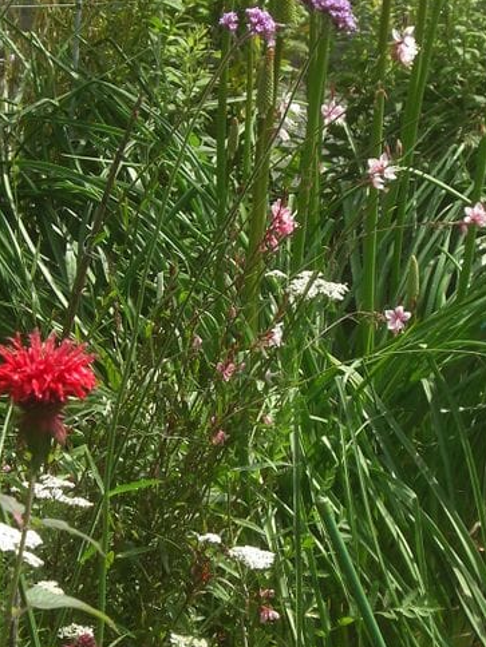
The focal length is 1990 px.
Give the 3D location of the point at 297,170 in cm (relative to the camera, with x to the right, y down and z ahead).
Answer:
(10, -29, 383)

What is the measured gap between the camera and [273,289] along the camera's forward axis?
364cm

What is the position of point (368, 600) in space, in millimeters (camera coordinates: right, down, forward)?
(200, 442, 3171)

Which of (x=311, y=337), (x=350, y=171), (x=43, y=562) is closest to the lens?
(x=43, y=562)

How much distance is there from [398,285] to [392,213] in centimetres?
15

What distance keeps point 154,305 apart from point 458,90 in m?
1.35

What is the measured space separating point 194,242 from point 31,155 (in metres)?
0.66

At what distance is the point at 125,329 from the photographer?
351 cm

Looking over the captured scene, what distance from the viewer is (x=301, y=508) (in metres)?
3.20

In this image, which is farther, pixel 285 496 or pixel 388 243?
pixel 388 243

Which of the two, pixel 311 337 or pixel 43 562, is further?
pixel 311 337

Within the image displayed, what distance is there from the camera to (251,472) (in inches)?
123

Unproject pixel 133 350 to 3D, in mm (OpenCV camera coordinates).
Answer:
(-164, 41, 2978)

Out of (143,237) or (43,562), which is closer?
(43,562)

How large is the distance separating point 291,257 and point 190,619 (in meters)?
0.93

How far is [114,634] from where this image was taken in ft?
9.78

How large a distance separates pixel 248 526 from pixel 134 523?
0.18 metres

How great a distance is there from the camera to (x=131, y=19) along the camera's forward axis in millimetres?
4651

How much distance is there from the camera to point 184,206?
12.8 feet

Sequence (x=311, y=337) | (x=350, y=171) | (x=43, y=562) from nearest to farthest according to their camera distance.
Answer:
(x=43, y=562)
(x=311, y=337)
(x=350, y=171)

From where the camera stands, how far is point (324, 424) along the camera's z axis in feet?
11.1

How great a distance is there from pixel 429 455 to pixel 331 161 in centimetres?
116

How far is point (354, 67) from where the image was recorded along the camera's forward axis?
4.74 meters
